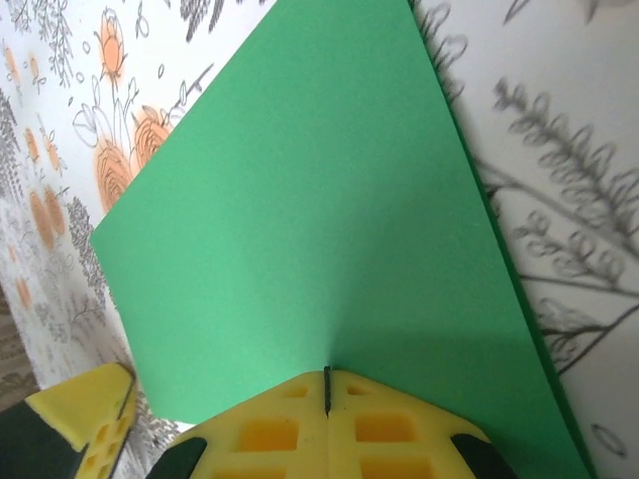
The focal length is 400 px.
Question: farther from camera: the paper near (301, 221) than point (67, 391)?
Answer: no

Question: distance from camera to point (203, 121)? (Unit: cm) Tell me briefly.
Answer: The camera is separated from point (203, 121) by 10.1 centimeters.

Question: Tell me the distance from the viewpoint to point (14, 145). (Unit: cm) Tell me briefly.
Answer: The z-distance from the camera to point (14, 145) is 25.7 centimeters.

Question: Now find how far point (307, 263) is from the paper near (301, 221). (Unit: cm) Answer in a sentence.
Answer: In the real scene, the paper near (301, 221) and point (307, 263) are separated by 1.0 centimeters, point to point.

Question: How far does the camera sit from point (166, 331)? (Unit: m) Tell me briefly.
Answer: Looking through the camera, point (166, 331) is about 0.156 meters away.

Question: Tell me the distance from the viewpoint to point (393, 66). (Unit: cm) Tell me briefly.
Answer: The depth of point (393, 66) is 6.1 centimeters.

